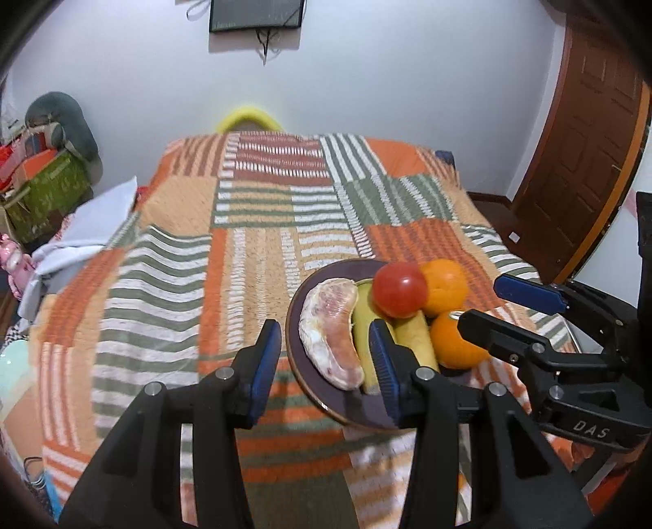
The soft bedspread at pixel 252,260 is at a depth of 29.7 centimetres.
The estimated depth of point 435,354 from the camera is 19.8 centimetres.
Seen from the camera, point 480,219 lies at a depth of 44.6 centimetres.
Looking through the camera, point 270,467 is about 13.7 centimetres away.
The z-distance from the camera to point 471,181 is 160.3 centimetres.
The estimated depth of point 461,398 from the camera is 6.5 centimetres.
The depth of point 504,116 is 119.8 centimetres.
